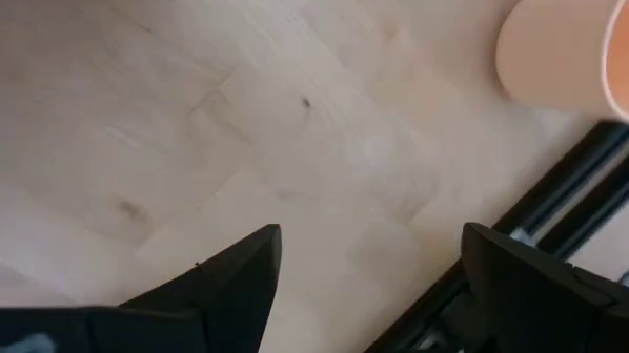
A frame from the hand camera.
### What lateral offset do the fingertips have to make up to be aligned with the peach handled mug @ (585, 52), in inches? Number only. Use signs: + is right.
4.6

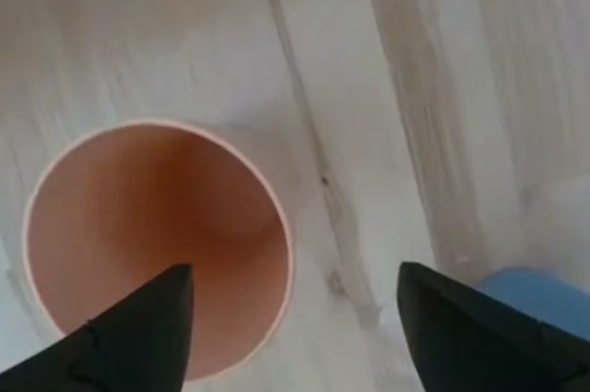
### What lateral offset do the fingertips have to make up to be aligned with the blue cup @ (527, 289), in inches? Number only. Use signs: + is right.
4.5

